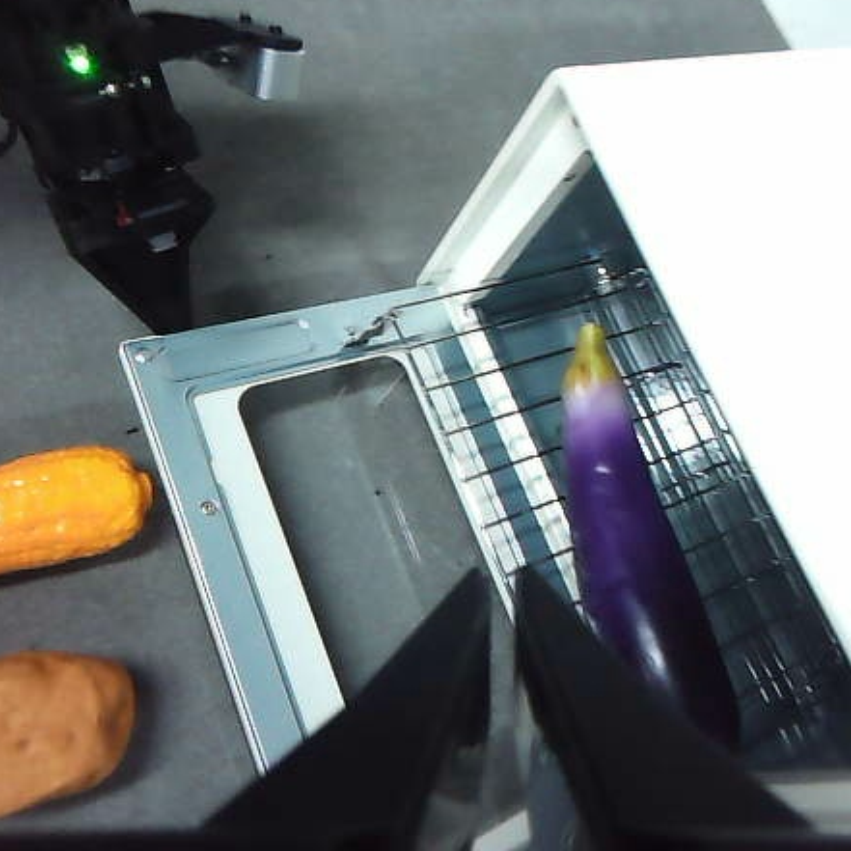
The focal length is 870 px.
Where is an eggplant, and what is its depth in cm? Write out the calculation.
Location: (643, 604)
Edges: (577, 566), (672, 532)
Size in the image = √((672 - 577)² + (566 - 532)²) = 101 px
True size ≈ 4.4 cm
Depth = focal length · true size / size in the image = 870 · 4.4 / 101 = 37.9 cm
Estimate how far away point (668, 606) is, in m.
0.362
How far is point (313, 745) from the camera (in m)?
0.076
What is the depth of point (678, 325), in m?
0.314
